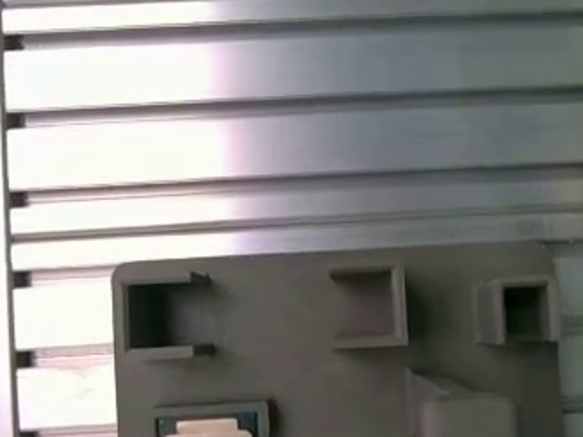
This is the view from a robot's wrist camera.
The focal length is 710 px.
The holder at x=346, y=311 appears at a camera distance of 0.344m.
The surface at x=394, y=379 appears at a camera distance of 0.338m.
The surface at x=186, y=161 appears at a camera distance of 0.368m.
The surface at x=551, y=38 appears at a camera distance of 0.363m.
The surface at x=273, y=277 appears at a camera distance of 0.350m.
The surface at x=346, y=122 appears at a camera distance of 0.365m.
